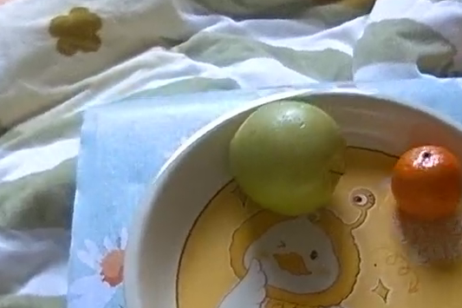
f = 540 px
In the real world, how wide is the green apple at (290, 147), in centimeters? Approx. 5.2 cm.
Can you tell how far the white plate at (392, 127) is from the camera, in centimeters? Approx. 27.7 cm.
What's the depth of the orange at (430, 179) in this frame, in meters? Approx. 0.243 m.
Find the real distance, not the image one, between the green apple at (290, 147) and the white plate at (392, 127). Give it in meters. Approx. 0.073 m.
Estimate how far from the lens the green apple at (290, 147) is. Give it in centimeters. Approx. 23.8 cm.
